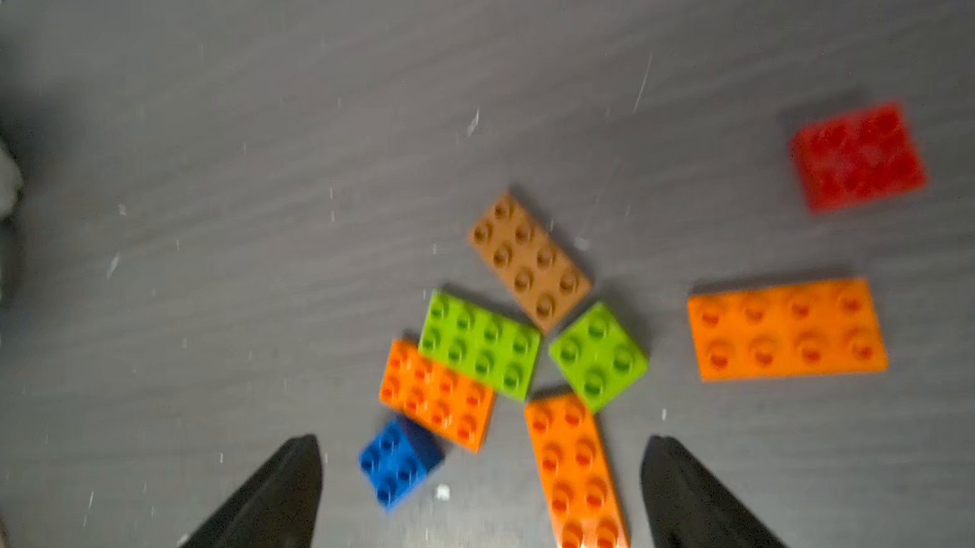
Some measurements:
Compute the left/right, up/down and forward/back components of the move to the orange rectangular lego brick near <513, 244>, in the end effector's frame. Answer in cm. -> 0.7 right, 2.5 down, 13.0 forward
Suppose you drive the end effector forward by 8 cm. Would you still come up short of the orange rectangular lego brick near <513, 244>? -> Yes.
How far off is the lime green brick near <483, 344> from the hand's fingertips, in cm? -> 13.0
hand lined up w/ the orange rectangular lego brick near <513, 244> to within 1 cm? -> No.
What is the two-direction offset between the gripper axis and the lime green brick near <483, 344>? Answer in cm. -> 0.9 left, 7.0 down
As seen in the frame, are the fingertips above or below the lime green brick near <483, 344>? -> Below.
